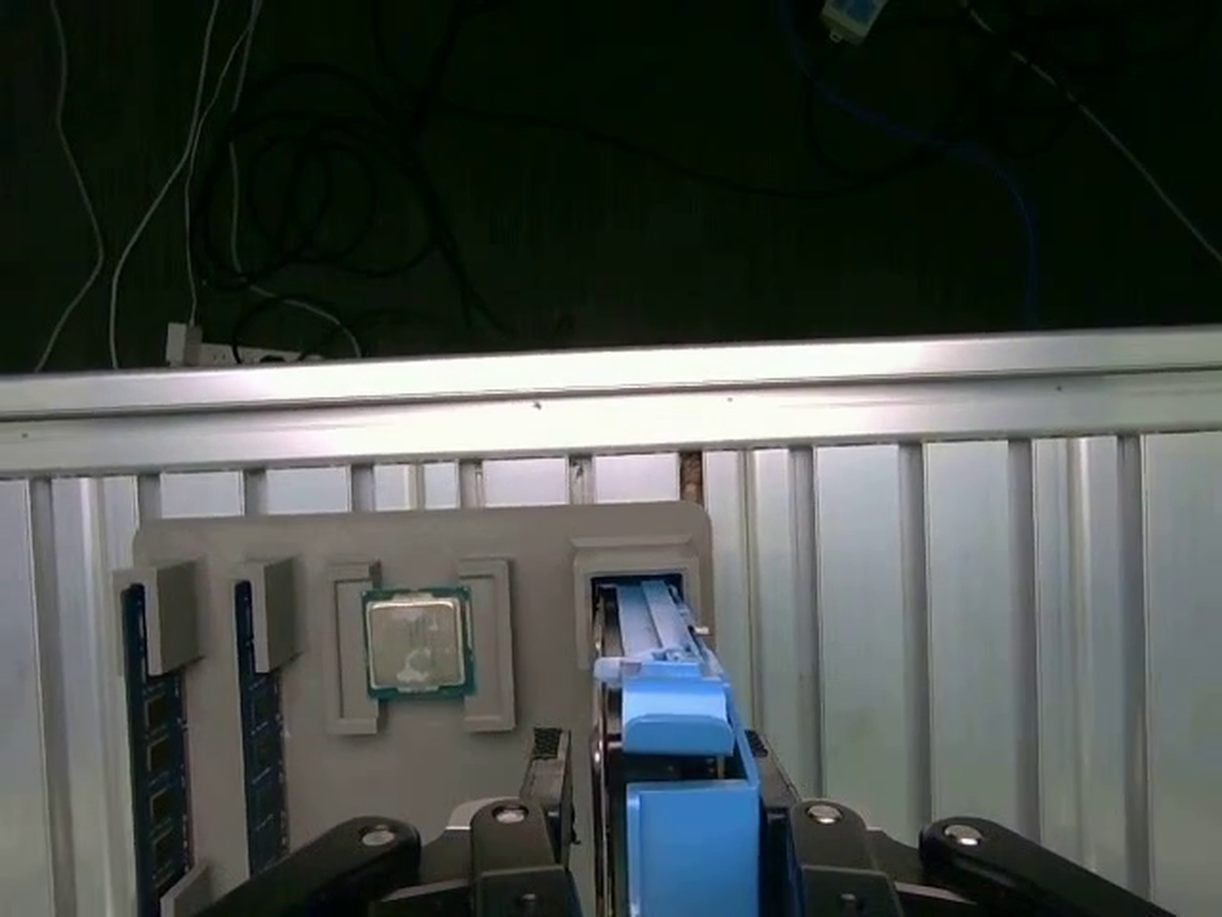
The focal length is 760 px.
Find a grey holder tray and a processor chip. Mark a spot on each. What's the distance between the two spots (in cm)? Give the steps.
Grey holder tray: pixel (631, 535), depth ≈ 26.8 cm
Processor chip: pixel (417, 642), depth ≈ 25.8 cm
Difference in the image plane ≈ 8.2 cm
Depth difference = 26.8 - 25.8 = 1.0 cm
Total distance = √(difference in the image plane² + depth difference²) = √(8.2² + 1.0²) = 8.3 cm
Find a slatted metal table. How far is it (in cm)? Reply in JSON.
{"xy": [955, 574], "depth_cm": 27.7}
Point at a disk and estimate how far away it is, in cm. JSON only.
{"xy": [655, 660], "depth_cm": 15.0}
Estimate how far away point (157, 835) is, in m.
0.254
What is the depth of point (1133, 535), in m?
0.275
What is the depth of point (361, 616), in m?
0.261
